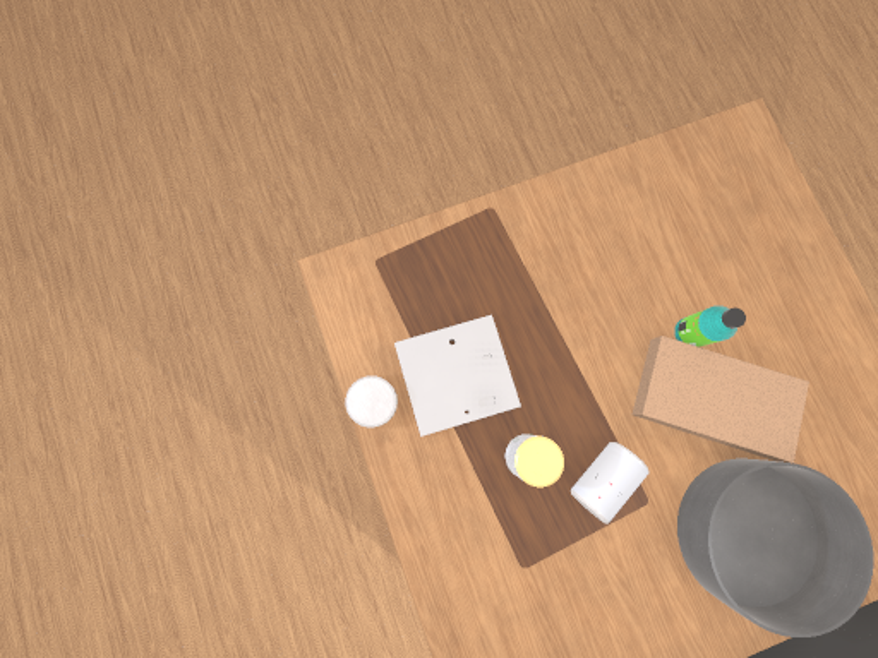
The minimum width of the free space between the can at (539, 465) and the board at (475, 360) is 5 centimetres.
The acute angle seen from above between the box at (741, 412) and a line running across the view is 18°.
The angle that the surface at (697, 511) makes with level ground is 89°.
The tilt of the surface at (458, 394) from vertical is 90°.
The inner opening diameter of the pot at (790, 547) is 23 centimetres.
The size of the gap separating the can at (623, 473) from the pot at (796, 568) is 8 centimetres.
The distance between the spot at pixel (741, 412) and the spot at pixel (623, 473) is 23 centimetres.
